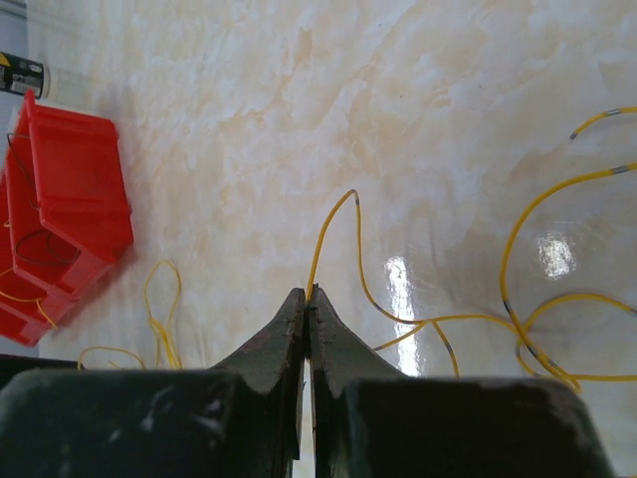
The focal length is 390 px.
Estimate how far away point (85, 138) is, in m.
0.388
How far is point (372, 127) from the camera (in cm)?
19.3
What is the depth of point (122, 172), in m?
0.408
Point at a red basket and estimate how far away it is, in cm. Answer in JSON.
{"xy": [65, 209], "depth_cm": 33.9}
